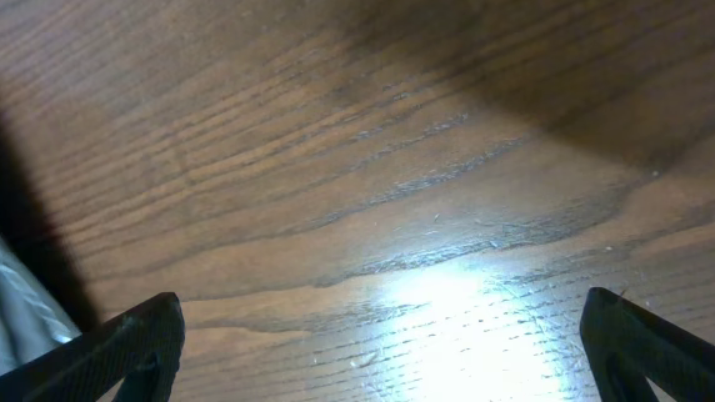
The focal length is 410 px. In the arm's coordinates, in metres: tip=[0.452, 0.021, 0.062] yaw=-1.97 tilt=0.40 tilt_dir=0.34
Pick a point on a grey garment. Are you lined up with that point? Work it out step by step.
Grey garment: at (28, 326)
Going straight down, the gripper lands at: (429, 238)
Error right in the picture ≈ -0.237 m
Error up in the picture ≈ -0.074 m
Picture right, in the arm's axes = (cos(yaw), sin(yaw)) = (cos(-1.97), sin(-1.97)) = (-0.389, -0.921)
Picture up, in the arm's axes = (-sin(yaw), cos(yaw)) = (0.921, -0.389)
Move = error right * picture right + error up * picture up = -0.237 * (-0.389, -0.921) + (-0.074) * (0.921, -0.389) = (0.024, 0.247) m
New position = tip + move = (0.452, 0.021) + (0.024, 0.247) = (0.476, 0.268) m
Length of the move = sqrt(0.024^2 + 0.247^2) = 0.248 m
Lined up (within 0.02 m)? 0.248 >= 0.02, so no
